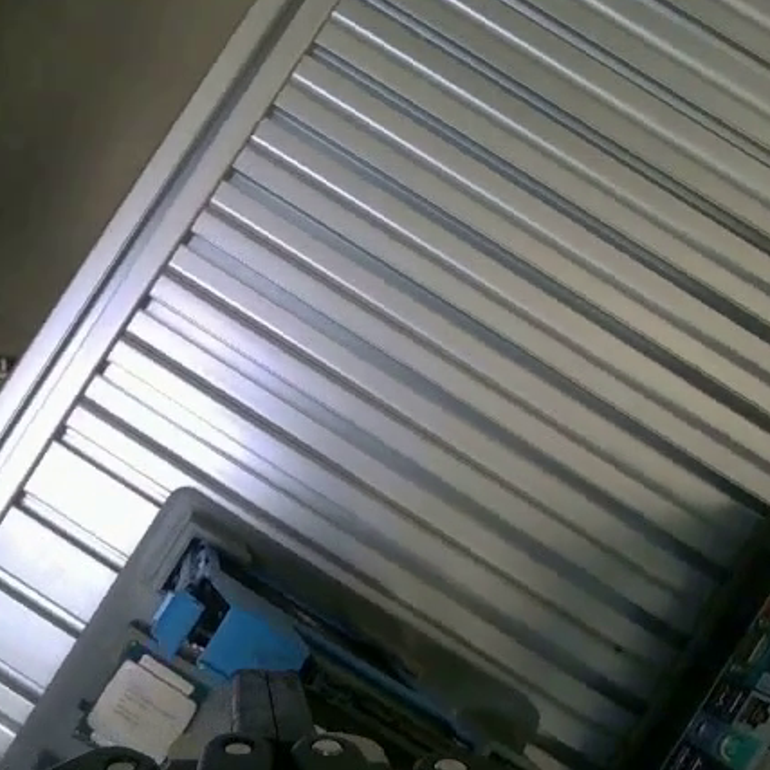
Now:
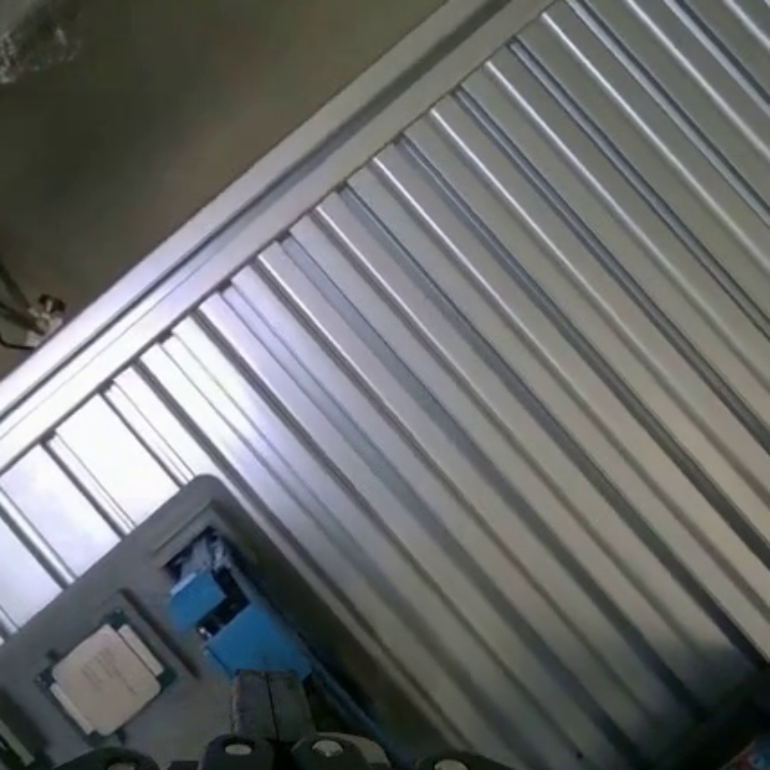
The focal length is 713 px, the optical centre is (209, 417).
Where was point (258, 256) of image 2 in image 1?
[169, 263]
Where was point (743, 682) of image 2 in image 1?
[752, 534]
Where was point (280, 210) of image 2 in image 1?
[178, 211]
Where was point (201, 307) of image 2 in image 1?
[129, 328]
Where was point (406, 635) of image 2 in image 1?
[420, 585]
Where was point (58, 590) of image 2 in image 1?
[72, 641]
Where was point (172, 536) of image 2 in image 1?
[164, 557]
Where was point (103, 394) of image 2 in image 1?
[60, 439]
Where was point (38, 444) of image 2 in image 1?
[12, 506]
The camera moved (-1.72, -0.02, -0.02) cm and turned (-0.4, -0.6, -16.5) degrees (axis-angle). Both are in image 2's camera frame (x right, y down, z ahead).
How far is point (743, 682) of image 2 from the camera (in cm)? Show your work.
In image 1: (752, 534)
Lens distortion: too large to triangulate
Depth ≈ 35.3 cm
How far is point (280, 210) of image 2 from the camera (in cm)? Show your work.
In image 1: (178, 211)
Lens distortion: small
With the camera's turn undone = (178, 211) rotated by (0.4, 0.6, 16.5) degrees = (246, 206)
Shift in x = 246 - 280 = -34 px
Pixels from centre = 246 - 209 = 37 px
Depth = (focal length · move right - pixels from centre · move ahead) / shift = (713 · (-1.72) - 37 · (-0.02)) / (-34) = (-1226.36 - (-0.74)) / (-34) = -1225.62 / (-34) = 36.0 cm
